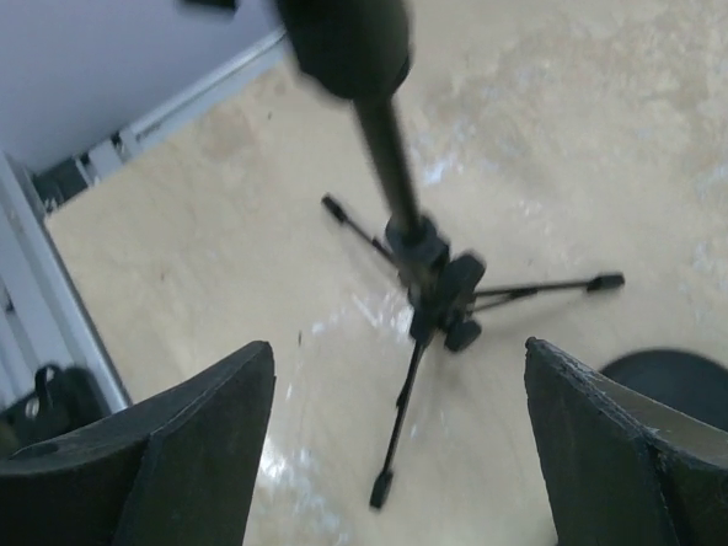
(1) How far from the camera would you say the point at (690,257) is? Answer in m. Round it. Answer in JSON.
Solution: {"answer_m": 0.32}
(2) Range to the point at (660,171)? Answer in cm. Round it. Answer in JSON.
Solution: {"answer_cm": 34}
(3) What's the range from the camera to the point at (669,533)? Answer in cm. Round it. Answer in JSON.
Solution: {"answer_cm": 7}
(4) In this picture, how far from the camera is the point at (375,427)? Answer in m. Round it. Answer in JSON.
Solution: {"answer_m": 0.32}
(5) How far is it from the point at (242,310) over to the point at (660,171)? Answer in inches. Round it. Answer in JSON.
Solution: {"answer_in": 11}
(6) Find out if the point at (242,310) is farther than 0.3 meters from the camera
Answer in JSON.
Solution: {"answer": true}
